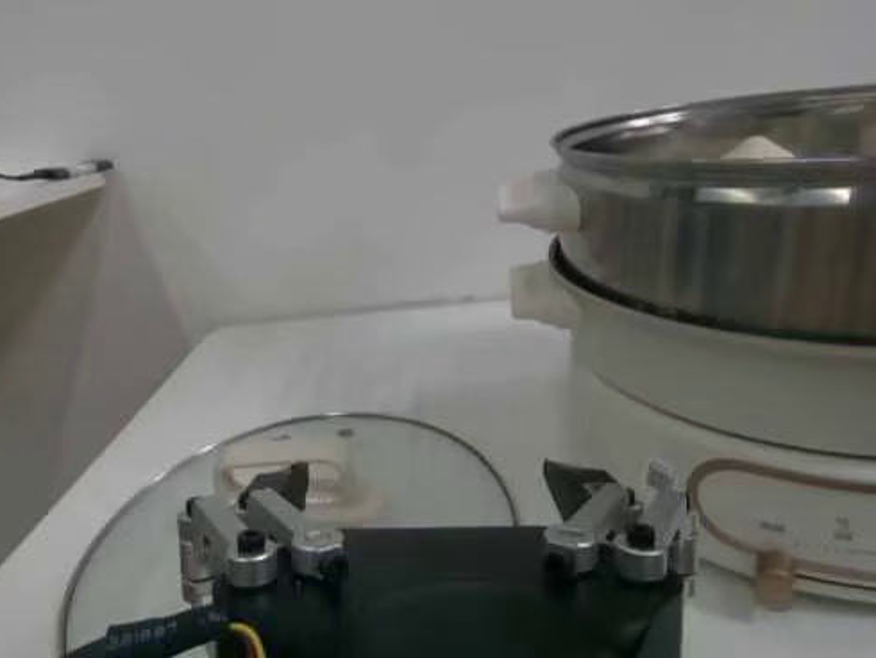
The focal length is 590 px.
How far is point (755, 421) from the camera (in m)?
0.267
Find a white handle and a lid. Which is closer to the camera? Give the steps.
White handle: at (537, 197), depth ≈ 32.6 cm
Lid: at (397, 474), depth ≈ 42.5 cm
Compare the depths: 32.6 < 42.5
Closer to the camera: white handle
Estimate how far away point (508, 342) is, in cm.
61.1
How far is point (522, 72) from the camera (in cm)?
62.1
